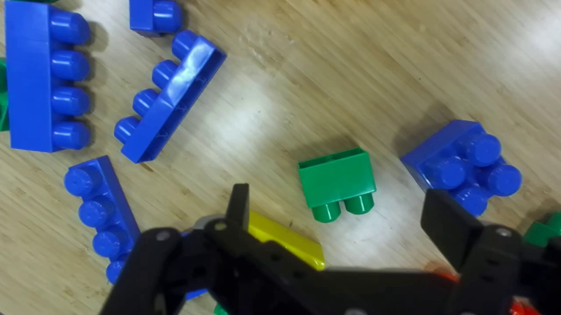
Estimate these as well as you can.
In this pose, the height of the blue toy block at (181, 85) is 3.4cm.
